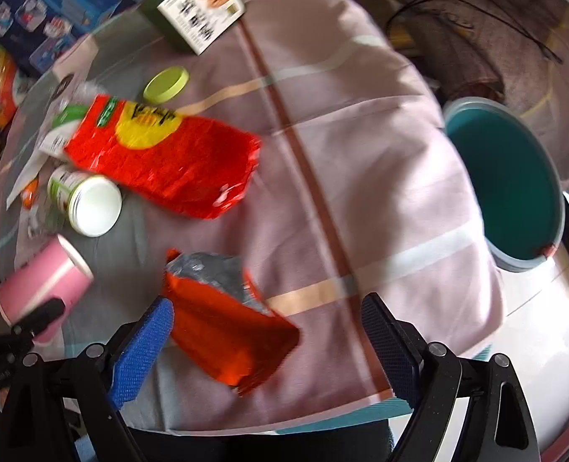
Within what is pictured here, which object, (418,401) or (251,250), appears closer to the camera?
(418,401)

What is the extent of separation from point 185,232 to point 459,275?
20.8 centimetres

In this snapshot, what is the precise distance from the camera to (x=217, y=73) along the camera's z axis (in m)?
0.237

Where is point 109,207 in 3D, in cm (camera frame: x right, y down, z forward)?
(-15.9, -2.2, 19.5)

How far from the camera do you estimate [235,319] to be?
0.130 m

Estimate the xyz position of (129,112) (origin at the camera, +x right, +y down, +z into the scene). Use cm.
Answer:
(-14.7, -11.5, 19.6)

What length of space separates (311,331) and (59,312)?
0.195 m

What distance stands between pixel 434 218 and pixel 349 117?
95mm

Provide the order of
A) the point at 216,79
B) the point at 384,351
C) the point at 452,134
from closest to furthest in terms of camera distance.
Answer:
1. the point at 384,351
2. the point at 216,79
3. the point at 452,134

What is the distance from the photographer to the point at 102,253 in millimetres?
203

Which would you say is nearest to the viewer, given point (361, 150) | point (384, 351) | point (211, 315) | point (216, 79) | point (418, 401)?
point (418, 401)

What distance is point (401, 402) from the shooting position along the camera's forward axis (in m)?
0.141

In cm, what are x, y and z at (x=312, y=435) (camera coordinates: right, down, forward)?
(3.2, 20.3, 19.6)

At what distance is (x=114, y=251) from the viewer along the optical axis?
0.658ft

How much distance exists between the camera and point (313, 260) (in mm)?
174

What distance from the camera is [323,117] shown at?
179 mm

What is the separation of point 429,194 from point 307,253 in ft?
0.319

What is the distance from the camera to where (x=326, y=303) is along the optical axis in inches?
6.50

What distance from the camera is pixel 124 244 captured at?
201mm

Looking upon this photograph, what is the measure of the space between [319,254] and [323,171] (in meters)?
0.060

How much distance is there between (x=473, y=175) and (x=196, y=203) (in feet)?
1.590

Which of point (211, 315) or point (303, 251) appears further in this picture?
point (303, 251)
